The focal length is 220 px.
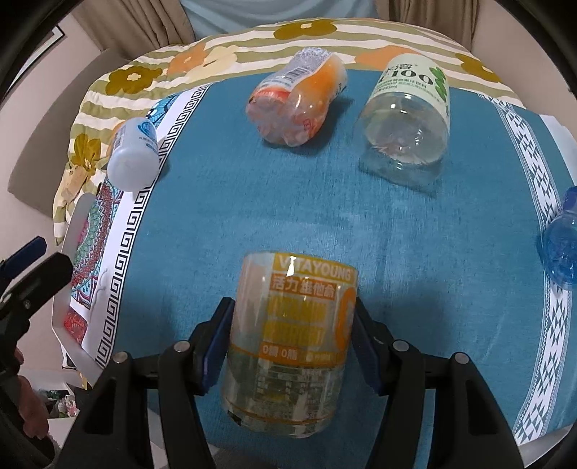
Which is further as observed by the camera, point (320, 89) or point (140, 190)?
point (140, 190)

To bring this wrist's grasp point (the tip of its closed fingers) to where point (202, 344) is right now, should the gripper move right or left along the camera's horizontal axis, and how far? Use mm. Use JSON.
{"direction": "left", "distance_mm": 34}

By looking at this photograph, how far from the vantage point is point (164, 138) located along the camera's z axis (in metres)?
0.224

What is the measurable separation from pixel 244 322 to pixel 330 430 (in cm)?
10.0

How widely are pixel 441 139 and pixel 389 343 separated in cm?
12.2

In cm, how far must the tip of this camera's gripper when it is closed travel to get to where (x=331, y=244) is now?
4.7

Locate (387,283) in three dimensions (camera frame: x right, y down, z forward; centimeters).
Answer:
(6.0, 2.3, 12.5)

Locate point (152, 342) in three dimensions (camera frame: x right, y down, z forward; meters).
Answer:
(-0.116, 0.081, 0.148)

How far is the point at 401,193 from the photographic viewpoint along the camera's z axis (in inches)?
5.48

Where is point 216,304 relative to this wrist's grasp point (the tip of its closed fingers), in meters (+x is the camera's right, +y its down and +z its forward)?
(-0.052, 0.004, 0.016)

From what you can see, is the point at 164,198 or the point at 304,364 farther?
the point at 164,198

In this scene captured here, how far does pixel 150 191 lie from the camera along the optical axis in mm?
198

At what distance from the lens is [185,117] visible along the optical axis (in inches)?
8.95

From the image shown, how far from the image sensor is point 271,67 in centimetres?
51.7

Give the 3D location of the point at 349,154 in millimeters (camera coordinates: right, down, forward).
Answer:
(47, -71, 157)

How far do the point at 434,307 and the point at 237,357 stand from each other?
0.381 ft

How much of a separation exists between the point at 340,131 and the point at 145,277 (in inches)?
8.35

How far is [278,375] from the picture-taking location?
0.070 meters

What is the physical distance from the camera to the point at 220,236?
161 millimetres

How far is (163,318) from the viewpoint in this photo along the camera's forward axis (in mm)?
152

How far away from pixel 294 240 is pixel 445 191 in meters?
0.120

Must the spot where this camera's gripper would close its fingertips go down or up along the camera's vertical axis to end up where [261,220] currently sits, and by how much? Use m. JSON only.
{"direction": "up", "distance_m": 0.055}

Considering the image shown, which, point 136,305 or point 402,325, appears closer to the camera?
point 402,325

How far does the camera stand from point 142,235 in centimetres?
18.2

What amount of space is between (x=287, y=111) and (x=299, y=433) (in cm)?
17.5

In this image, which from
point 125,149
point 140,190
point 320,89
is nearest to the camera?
point 320,89

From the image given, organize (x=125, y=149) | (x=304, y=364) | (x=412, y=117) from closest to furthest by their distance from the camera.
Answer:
(x=304, y=364), (x=412, y=117), (x=125, y=149)
